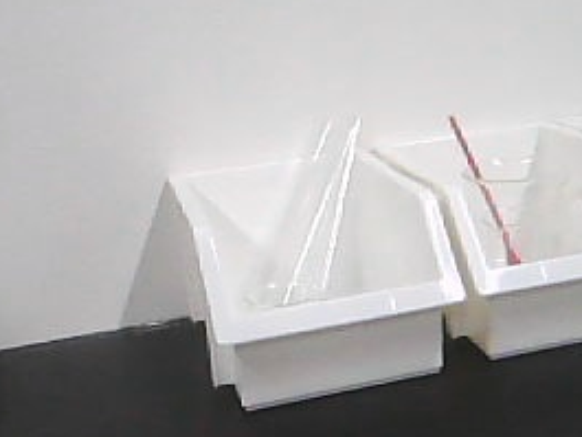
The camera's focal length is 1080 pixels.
Estimate how far the surface at (165, 258) lies from the surface at (363, 51) in the physical scene. Answer in inches. Tell me briefly.

Going straight from the surface at (363, 51) to the surface at (165, 258) covers 9 inches.

If I'm looking through this camera, how far away is the surface at (126, 27)? Answer in inches. Tell me briefly.

In camera coordinates, the surface at (126, 27) has a depth of 32 inches.

How far is the surface at (115, 275) from me, looking through this camera? Answer in inches. Tell me briefly.

Measured from the camera, the surface at (115, 275) is 33 inches away.

Is the surface at (363, 51) nearer to the point the photo was taken from than the surface at (394, 231)? Reply YES or NO.

NO

